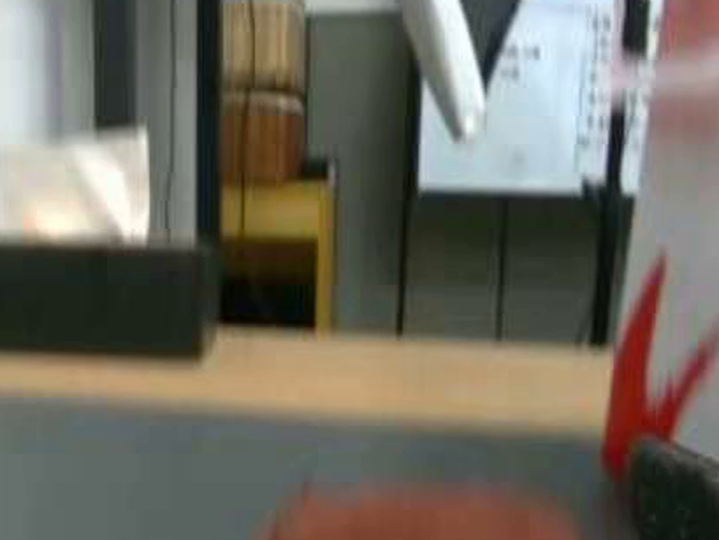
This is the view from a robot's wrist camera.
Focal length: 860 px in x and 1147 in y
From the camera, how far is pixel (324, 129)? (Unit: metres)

About 2.840 m from the camera.

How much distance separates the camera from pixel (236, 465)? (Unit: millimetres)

It's about 493 mm away.

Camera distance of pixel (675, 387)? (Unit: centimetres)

Its depth is about 41.7 cm.

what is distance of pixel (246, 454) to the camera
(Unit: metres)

It's about 0.508 m away.

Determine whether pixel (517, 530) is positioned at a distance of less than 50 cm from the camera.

yes

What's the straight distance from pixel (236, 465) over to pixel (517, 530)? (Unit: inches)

Looks like 9.1 in.

